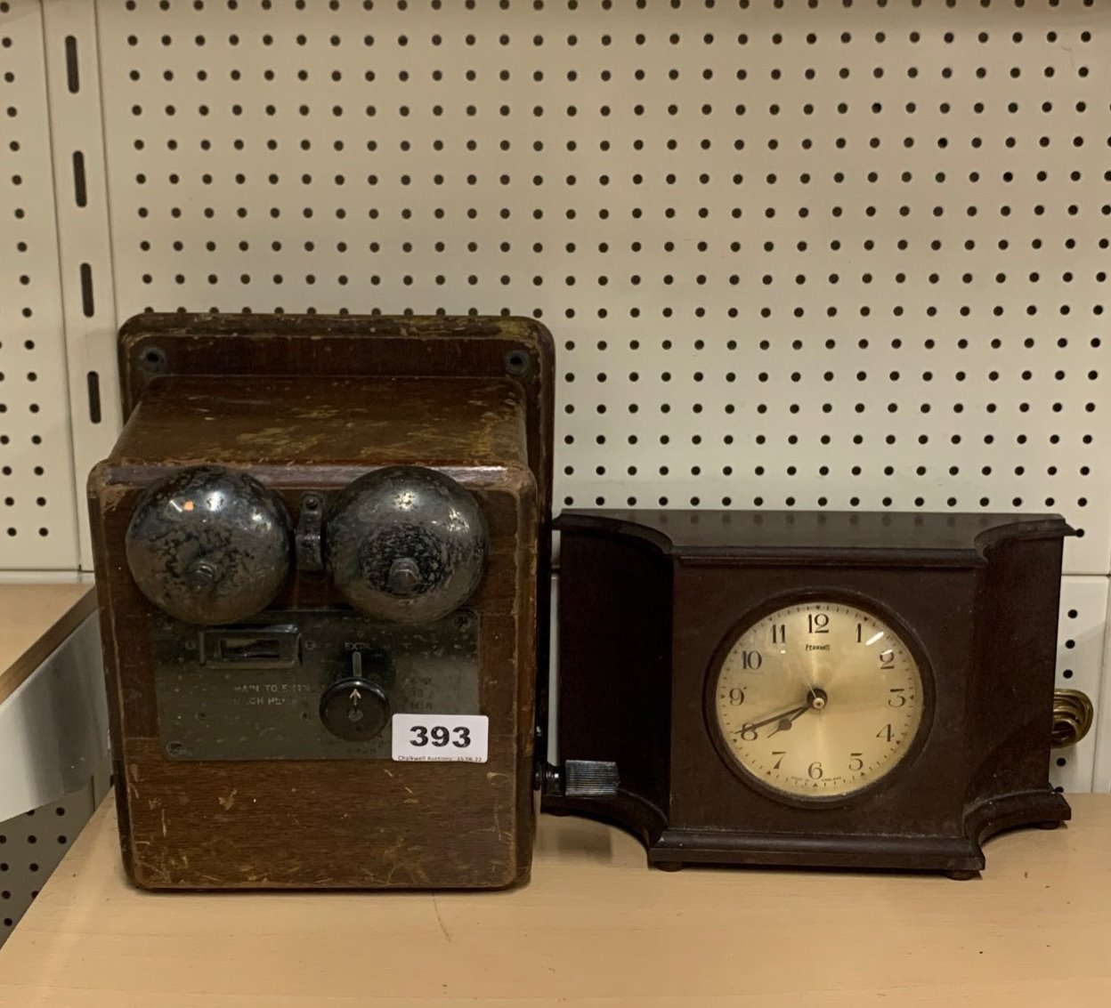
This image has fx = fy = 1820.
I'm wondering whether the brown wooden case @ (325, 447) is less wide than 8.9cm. no
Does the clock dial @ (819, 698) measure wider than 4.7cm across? yes
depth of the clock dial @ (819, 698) 82.1cm
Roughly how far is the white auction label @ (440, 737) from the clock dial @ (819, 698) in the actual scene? 17.4cm
